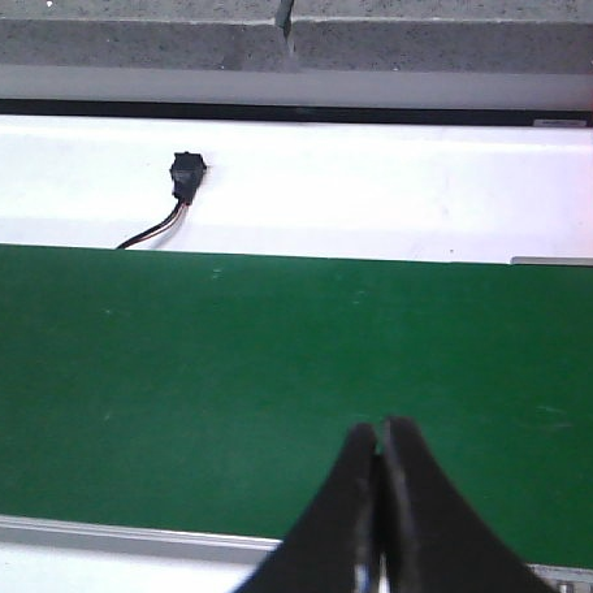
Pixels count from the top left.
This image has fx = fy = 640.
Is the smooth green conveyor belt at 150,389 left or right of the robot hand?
Left.
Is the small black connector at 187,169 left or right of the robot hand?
Left.
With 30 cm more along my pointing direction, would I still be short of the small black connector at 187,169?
yes
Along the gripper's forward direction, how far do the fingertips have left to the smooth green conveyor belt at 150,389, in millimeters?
Looks like 182 mm.
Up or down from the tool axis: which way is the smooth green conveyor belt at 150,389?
Move down.
